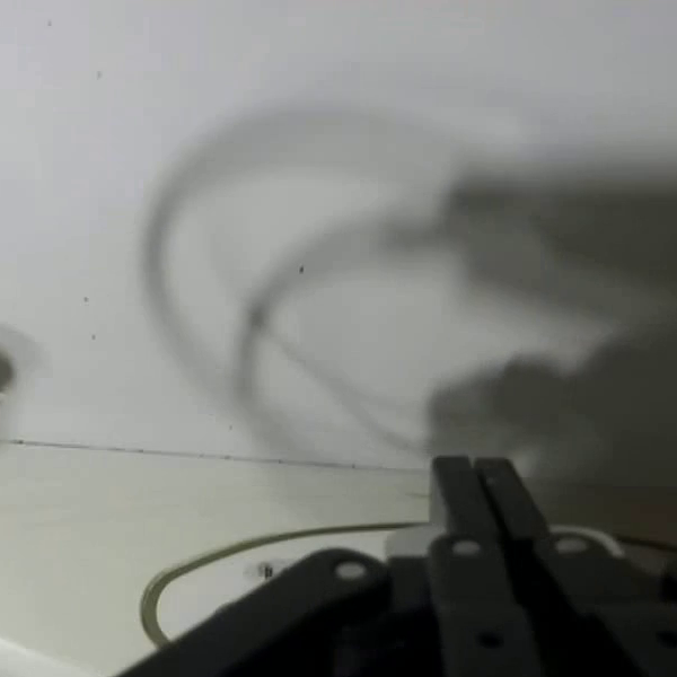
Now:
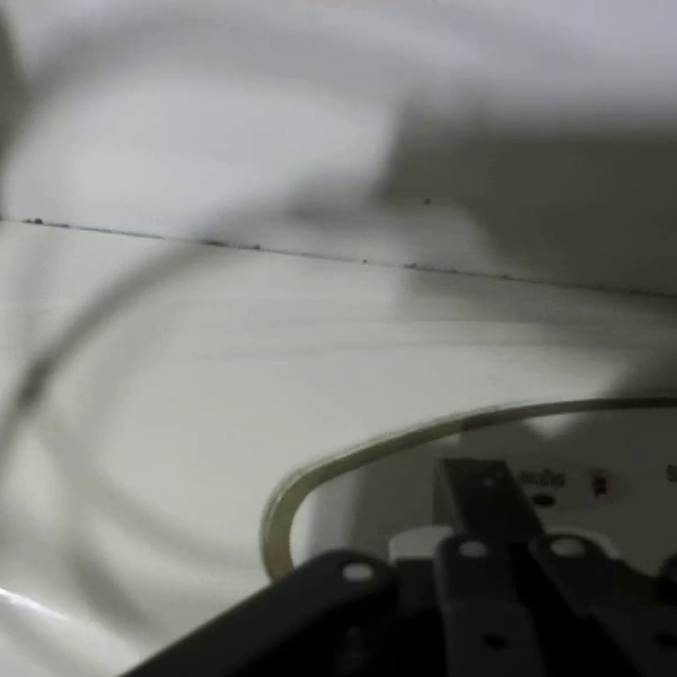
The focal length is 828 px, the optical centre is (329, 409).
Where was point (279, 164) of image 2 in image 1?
[149, 414]
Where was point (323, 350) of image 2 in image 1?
[176, 506]
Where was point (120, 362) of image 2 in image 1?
[65, 518]
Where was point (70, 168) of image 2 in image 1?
[39, 418]
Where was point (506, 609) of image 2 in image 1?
on the gripper
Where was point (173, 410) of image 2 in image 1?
[93, 543]
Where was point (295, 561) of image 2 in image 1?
[158, 622]
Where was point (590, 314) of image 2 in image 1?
[327, 480]
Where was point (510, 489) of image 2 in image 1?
on the gripper
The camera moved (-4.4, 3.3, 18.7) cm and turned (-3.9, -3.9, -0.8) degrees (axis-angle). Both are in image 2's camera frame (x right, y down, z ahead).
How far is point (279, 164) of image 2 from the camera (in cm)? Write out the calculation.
In image 1: (149, 414)
Lens distortion: small
With the camera's turn undone = (149, 414) rotated by (3.9, 3.9, 0.8) degrees = (207, 356)
Shift in y = 356 − 164 = 192 px
Pixels from centre = 356 − 409 = -53 px
Depth = (focal length × move down − pixels from centre × move ahead) ÷ shift = (828 × 3.3 − (-53) × 18.7) ÷ 192 = (2732.4 − (-991.1)) ÷ 192 = 3723.5 ÷ 192 = 19.4 cm
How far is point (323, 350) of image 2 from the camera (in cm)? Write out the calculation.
In image 1: (176, 506)
Lens distortion: small
With the camera's turn undone = (176, 506) rotated by (3.9, 3.9, 0.8) degrees = (233, 447)
Shift in y = 447 − 350 = 97 px
Pixels from centre = 447 − 409 = 38 px
Depth = (focal length × move down − pixels from centre × move ahead) ÷ shift = (828 × 3.3 − 38 × 18.7) ÷ 97 = (2732.4 − 710.6) ÷ 97 = 2021.8 ÷ 97 = 20.8 cm
